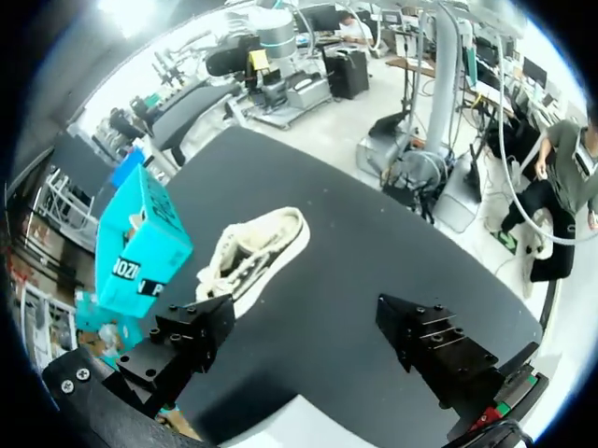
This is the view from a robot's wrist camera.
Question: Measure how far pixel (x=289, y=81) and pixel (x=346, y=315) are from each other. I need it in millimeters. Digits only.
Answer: 2000

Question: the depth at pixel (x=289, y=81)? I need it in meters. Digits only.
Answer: 1.512

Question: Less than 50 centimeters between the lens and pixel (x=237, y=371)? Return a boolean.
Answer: true

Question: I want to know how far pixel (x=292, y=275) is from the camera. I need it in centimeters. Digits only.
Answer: 34.3

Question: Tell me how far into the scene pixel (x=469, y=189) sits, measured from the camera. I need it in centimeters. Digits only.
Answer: 75.1

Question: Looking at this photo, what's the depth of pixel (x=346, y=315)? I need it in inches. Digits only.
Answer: 11.4

